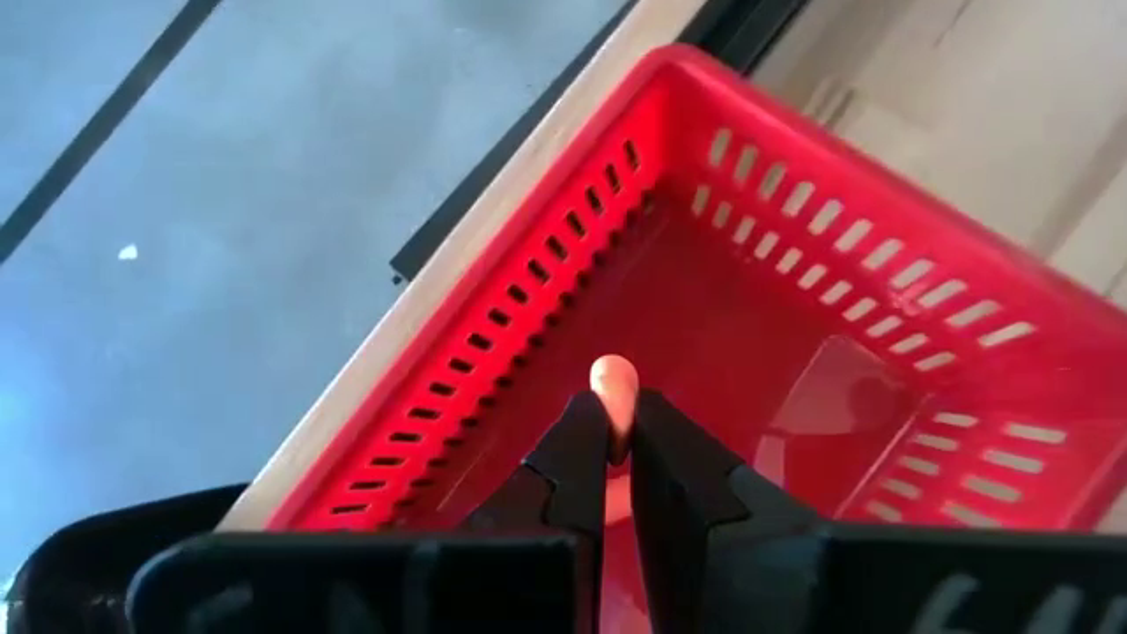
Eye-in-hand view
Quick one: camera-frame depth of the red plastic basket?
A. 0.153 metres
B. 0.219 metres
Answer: A.
